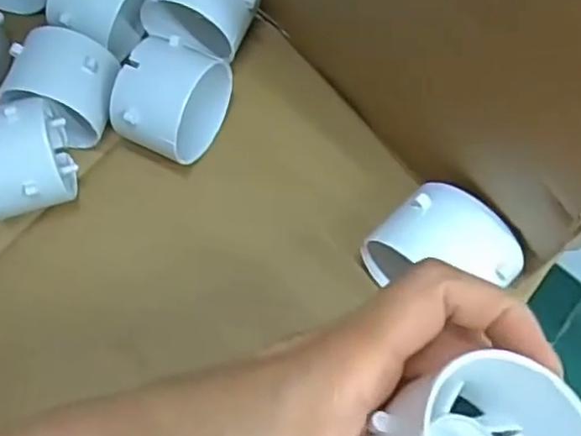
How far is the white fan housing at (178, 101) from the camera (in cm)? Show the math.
Opposite edges: (117, 74), (221, 126)
Physical span ≈ 5.2 cm
Span in the image = √((221 - 117)² + (126 - 74)²) = 116 px
Focal length ≈ 660 px
Depth = focal length × physical span / span in the image = 660 × 5.2 / 116 = 29.6 cm
